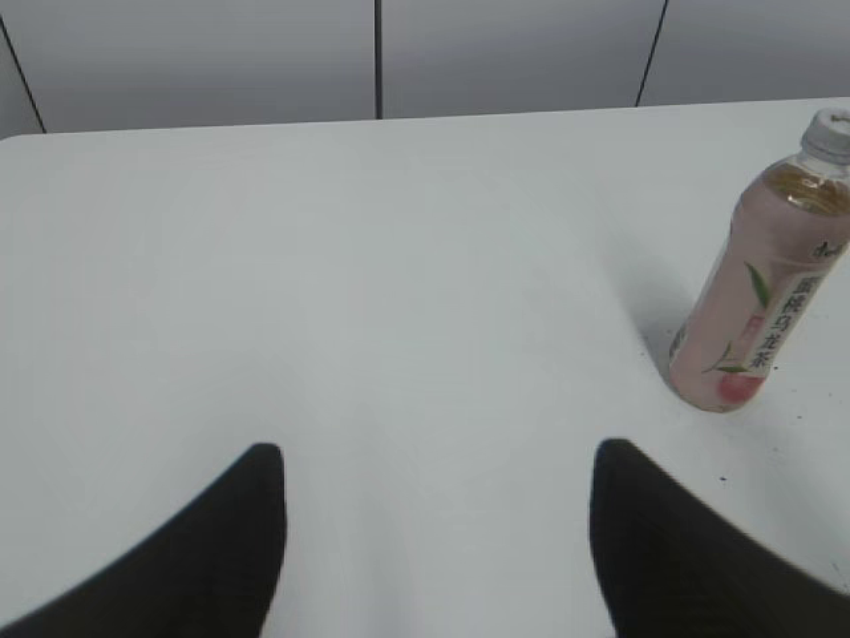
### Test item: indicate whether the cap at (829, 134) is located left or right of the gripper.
Right

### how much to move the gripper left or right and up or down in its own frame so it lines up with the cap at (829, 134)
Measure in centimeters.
20 cm to the right, 3 cm up

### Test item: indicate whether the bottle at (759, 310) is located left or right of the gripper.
Right

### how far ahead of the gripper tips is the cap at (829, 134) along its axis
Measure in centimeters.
25 cm

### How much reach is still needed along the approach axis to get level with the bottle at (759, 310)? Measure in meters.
0.27 m

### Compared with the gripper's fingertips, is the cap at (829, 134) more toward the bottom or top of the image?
Top

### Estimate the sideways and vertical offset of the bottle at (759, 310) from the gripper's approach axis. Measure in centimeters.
20 cm to the right, 7 cm down

